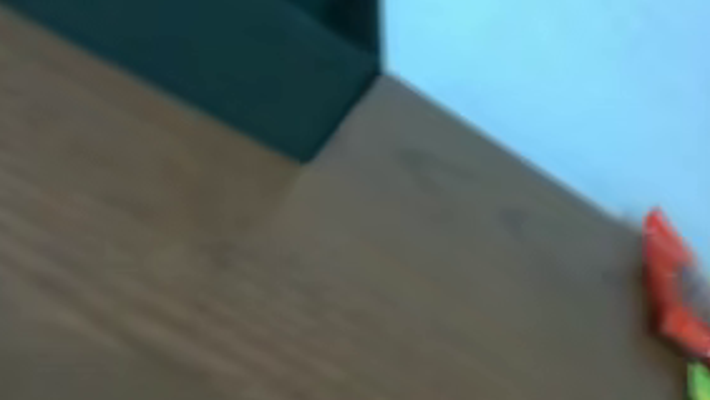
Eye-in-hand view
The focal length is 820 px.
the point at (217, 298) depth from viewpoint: 381 millimeters
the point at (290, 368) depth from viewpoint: 376 millimeters
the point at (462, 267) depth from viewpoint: 514 millimeters
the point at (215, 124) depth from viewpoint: 470 millimeters
